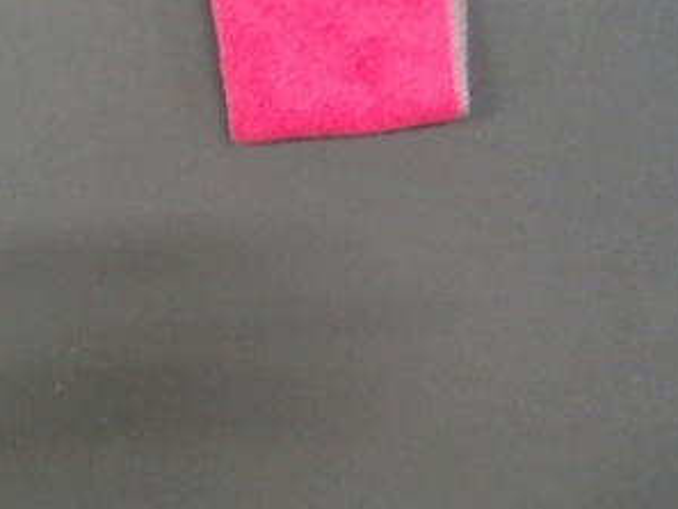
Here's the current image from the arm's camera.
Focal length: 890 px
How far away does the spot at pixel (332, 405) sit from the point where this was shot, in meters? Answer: 0.499 meters.
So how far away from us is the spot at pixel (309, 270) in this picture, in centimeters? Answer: 48.0 centimeters.
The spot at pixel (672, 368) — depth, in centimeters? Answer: 48.6 centimeters.
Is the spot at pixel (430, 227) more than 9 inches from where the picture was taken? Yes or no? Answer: Yes.
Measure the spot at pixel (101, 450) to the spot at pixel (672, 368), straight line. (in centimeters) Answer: 32.4 centimeters.
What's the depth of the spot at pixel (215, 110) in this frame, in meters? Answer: 0.458 meters.
